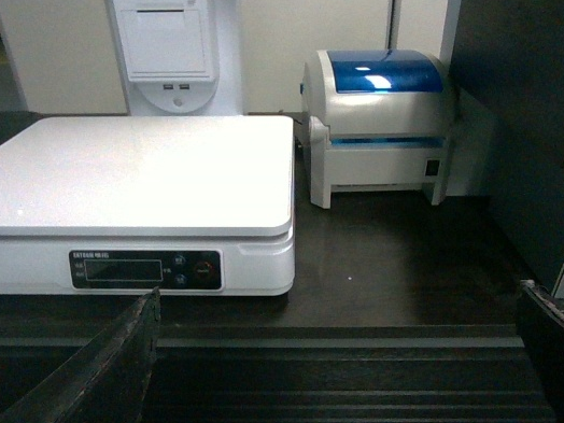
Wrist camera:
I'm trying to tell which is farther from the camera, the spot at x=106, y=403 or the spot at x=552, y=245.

The spot at x=552, y=245.

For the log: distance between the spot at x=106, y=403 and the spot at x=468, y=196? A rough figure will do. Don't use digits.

Fifty-seven centimetres.

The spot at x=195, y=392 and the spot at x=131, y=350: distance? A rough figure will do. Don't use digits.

Thirty-seven centimetres.

